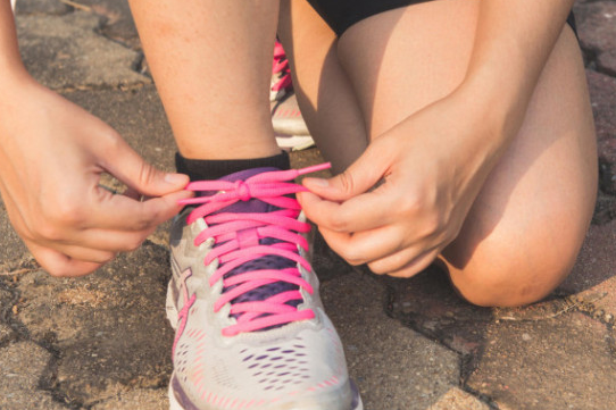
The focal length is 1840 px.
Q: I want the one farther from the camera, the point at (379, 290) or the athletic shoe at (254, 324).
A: the point at (379, 290)
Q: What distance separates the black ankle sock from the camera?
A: approx. 107.7 cm
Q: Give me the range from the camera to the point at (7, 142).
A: approx. 102.6 cm
